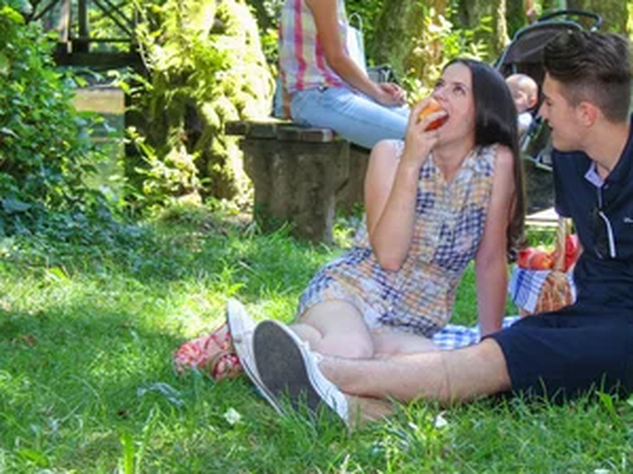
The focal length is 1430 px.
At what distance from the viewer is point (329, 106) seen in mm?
8490

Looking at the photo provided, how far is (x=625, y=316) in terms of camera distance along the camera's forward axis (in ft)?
15.9

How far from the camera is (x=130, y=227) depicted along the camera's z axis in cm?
804

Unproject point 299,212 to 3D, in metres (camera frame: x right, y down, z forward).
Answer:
(-0.10, -0.15, 8.98)

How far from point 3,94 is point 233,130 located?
6.88 feet

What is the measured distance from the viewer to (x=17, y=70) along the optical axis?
782cm

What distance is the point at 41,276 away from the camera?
702 centimetres

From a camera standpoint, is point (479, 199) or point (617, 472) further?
point (479, 199)

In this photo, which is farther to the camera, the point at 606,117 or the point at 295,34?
the point at 295,34

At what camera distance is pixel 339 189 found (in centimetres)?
962

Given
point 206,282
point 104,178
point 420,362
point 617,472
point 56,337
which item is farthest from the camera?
point 104,178

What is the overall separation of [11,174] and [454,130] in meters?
3.33

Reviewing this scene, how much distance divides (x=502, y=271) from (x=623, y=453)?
1.63m

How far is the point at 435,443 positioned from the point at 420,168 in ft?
4.74

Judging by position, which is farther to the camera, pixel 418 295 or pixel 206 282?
pixel 206 282

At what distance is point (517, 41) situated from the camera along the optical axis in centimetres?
801

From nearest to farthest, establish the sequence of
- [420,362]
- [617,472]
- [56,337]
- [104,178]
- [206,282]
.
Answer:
1. [617,472]
2. [420,362]
3. [56,337]
4. [206,282]
5. [104,178]

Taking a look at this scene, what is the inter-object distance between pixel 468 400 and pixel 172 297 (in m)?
2.44

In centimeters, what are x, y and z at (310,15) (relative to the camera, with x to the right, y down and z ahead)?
(-4, -128, 830)

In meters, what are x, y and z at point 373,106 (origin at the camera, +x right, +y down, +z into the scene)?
(0.34, -0.76, 8.39)

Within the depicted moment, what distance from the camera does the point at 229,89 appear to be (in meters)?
10.2

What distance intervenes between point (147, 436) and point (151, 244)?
3.64m

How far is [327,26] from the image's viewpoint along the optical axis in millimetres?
8232
